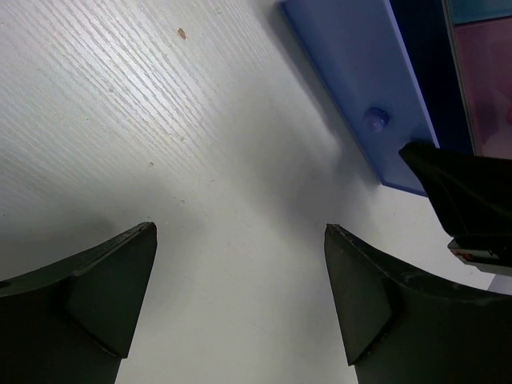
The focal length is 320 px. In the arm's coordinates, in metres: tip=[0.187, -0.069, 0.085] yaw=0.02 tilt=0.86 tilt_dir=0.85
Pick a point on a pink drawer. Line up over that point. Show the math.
Pink drawer: at (484, 43)
Spot straight below the gripper: (171, 194)
Gap right in the image ≈ 0.169 m
Gap up in the image ≈ 0.094 m
Image right, in the arm's axes = (cos(yaw), sin(yaw)) = (cos(0.02), sin(0.02)) = (1.000, 0.020)
Image up, in the arm's axes = (-sin(yaw), cos(yaw)) = (-0.020, 1.000)
Move = gap right * image right + gap up * image up = 0.169 * (1.000, 0.020) + 0.094 * (-0.020, 1.000) = (0.167, 0.097) m
New position = tip + move = (0.187, -0.069) + (0.167, 0.097) = (0.354, 0.028) m
Distance to move = sqrt(0.167^2 + 0.097^2) = 0.193 m
Lined up before moving (within 0.02 m)? 0.193 >= 0.02, so no
